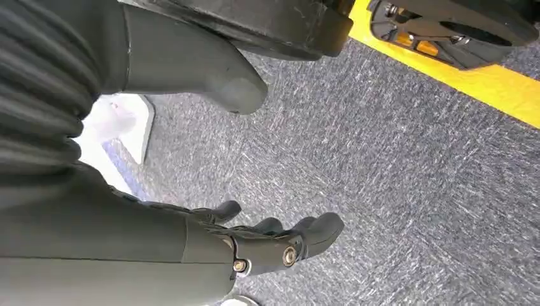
[request] From this vantage point, how far off is pixel (281, 212) in metres?
[reply] 0.861
[request] Which is the more faraway one, pixel (470, 58) or pixel (400, 97)?
[reply] pixel (400, 97)
[request] distance pixel (281, 212) and pixel (279, 212)
Measure in metres.
[reply] 0.007
[request] Determine whether pixel (344, 121) is positioned at a distance of less than 0.3 metres from the camera. Return a boolean.
[reply] false
[request] Please tell me the depth of pixel (223, 122) as seen from the camera. Measure in metres.
[reply] 0.979
[request] Depth check: which is nearer the camera, pixel (279, 212) or pixel (486, 210)?
[reply] pixel (486, 210)
[request] In the actual world, pixel (486, 210) is how far from pixel (223, 122) in metres?
[reply] 0.774
[request] How far would I have to move to get from pixel (344, 121) to pixel (470, 58) in a straight line in metres?
[reply] 0.281
